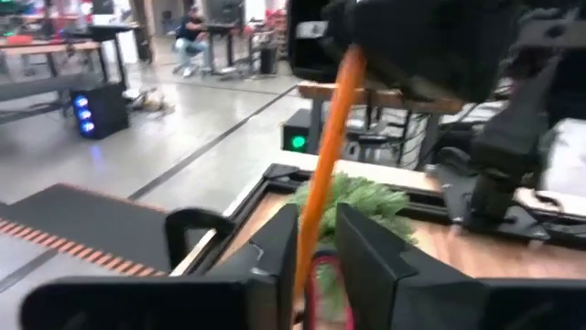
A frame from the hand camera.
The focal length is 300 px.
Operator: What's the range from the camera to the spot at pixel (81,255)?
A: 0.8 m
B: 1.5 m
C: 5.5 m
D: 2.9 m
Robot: B
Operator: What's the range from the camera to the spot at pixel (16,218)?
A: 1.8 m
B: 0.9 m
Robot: A
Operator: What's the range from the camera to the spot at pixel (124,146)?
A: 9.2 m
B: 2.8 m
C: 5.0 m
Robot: B
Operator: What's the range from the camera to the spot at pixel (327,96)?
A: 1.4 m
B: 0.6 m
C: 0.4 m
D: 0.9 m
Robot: A
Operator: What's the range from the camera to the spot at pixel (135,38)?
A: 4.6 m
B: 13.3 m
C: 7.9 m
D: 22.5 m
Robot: A
